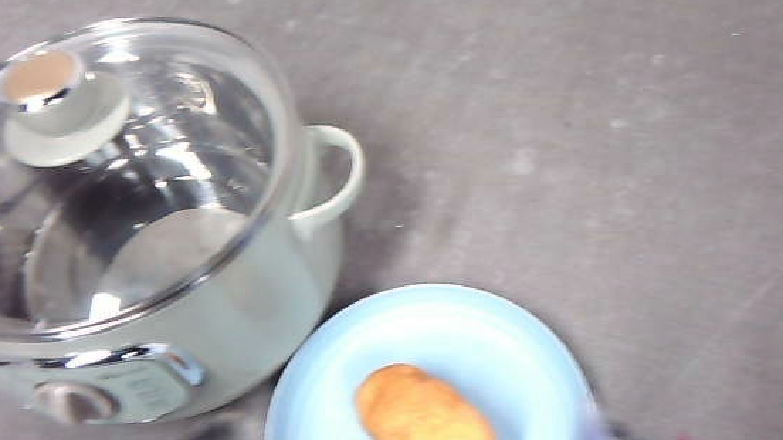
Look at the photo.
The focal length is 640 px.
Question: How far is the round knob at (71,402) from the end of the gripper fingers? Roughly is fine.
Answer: 283 mm

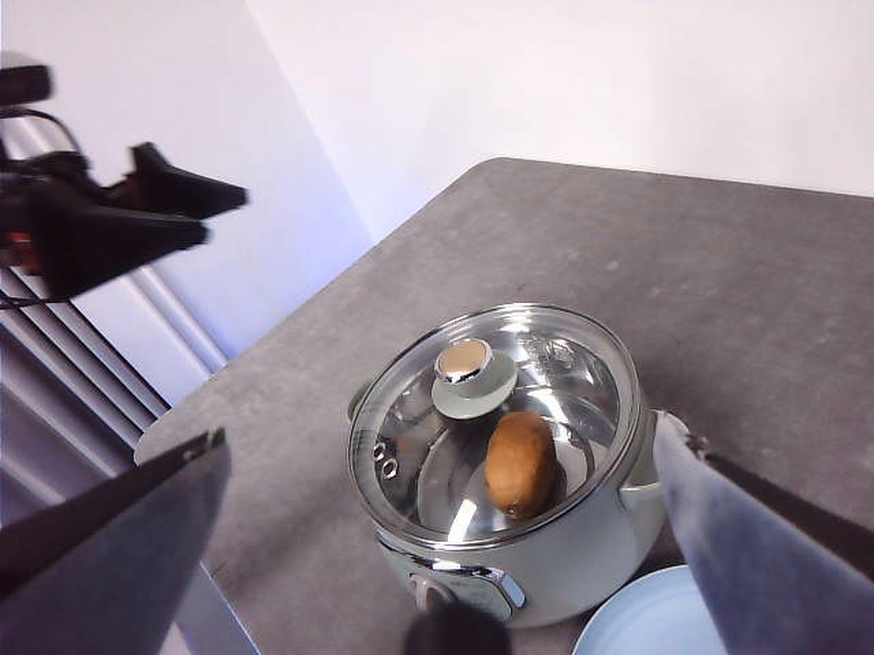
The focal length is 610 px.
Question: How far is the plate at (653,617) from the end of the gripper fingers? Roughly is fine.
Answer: 398 mm

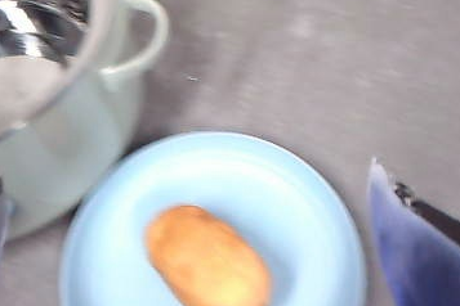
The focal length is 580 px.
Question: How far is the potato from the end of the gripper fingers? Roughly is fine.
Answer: 236 mm

